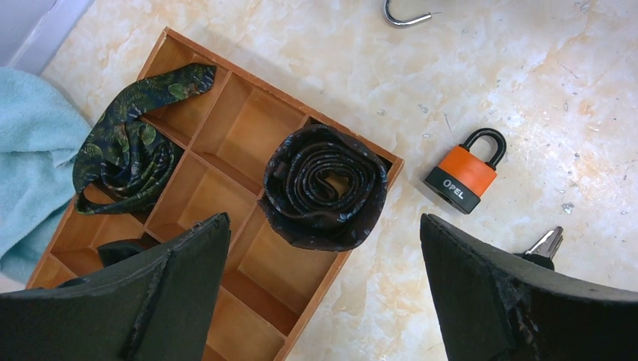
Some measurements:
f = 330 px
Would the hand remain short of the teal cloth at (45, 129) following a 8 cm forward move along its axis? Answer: Yes
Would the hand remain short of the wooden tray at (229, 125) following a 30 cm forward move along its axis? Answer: No
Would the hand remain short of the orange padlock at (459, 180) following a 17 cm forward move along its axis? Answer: No
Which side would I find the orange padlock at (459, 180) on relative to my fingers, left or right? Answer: right
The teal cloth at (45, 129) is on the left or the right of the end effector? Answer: left
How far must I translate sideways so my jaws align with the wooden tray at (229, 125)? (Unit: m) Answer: left 0.097
